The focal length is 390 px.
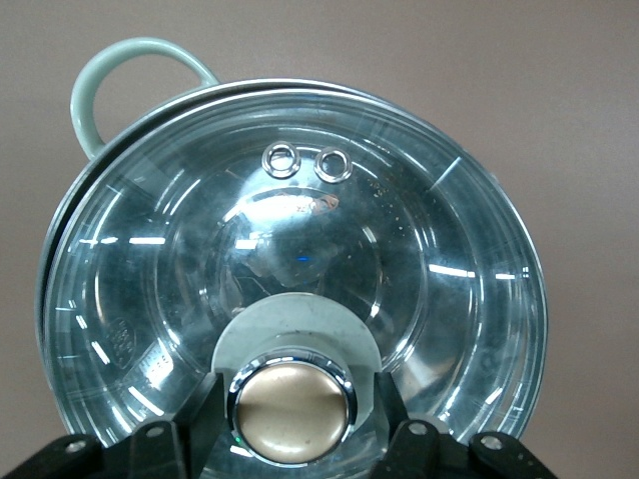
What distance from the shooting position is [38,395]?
12.92 inches

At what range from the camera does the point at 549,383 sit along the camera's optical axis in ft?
1.167

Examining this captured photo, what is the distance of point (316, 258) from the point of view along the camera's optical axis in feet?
0.696

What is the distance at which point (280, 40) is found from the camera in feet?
0.952

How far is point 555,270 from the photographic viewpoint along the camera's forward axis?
1.109ft

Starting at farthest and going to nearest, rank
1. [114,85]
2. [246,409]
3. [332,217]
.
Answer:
[114,85] > [332,217] > [246,409]

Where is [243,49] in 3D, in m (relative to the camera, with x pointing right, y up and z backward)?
(-0.056, 0.142, -0.290)

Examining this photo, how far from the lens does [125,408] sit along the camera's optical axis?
0.208 metres

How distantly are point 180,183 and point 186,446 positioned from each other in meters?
0.124

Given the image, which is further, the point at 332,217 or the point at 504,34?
the point at 504,34

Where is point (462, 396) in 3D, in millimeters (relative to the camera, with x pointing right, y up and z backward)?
(80, -88, -214)

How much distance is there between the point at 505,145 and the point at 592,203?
0.096 metres

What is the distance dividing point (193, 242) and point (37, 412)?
25.8cm

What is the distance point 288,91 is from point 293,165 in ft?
0.136

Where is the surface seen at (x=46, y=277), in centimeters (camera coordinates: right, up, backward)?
(-12.8, -1.8, -18.2)

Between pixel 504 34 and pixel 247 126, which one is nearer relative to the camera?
pixel 247 126

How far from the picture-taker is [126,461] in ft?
0.345

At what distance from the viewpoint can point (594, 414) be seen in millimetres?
365

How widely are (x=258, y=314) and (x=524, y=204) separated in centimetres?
26.9

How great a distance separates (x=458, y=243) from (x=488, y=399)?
8.8cm

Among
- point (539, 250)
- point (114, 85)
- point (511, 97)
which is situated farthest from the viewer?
point (539, 250)

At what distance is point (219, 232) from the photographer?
0.210m
